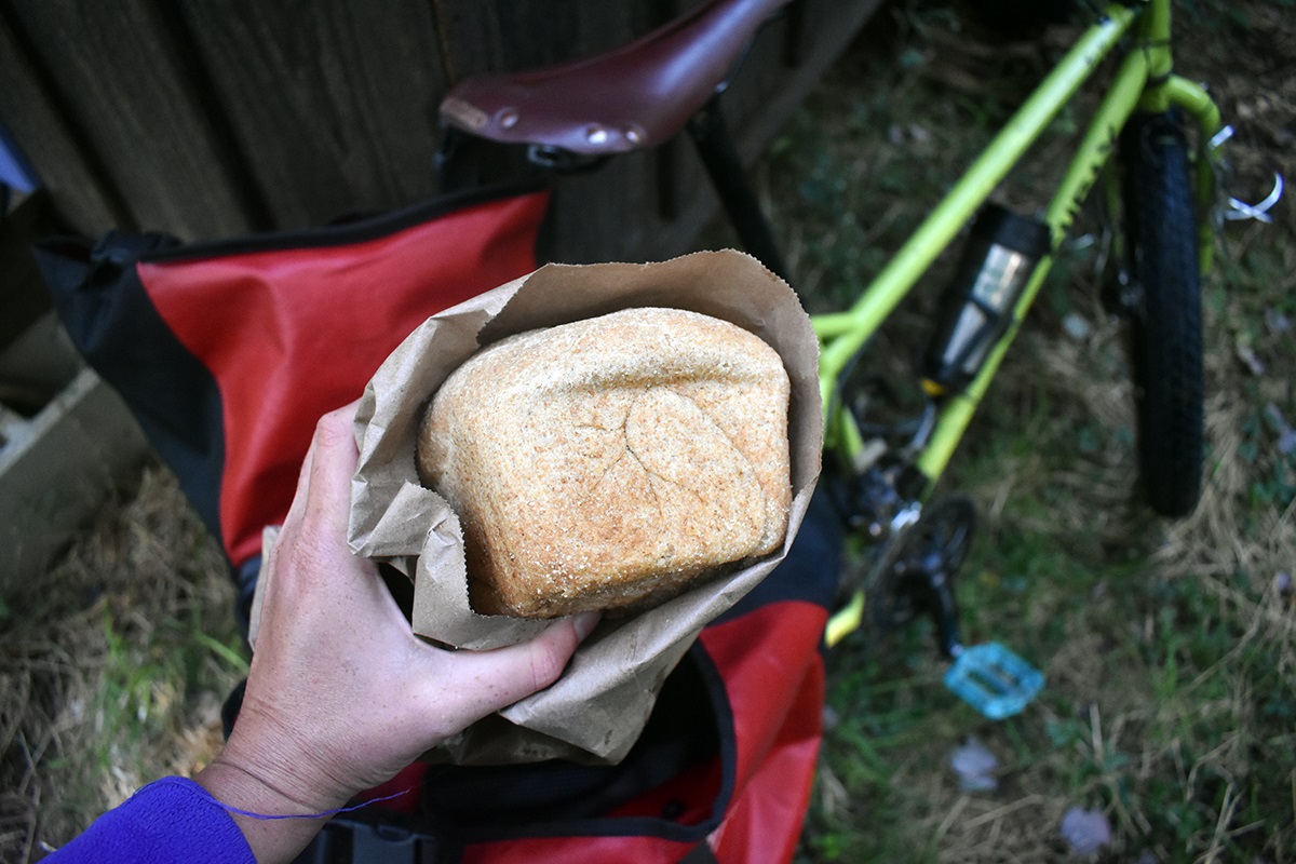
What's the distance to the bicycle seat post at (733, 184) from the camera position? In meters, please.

Its depth is about 0.725 m.

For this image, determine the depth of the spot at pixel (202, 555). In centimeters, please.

It's about 89.9 cm away.

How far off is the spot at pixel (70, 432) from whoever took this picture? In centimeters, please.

That's 82.5 cm.

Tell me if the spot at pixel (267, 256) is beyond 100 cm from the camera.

No.

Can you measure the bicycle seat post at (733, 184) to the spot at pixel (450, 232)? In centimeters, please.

The distance is about 25.0 cm.

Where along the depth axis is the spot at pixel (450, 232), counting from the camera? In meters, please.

0.560 m or so.

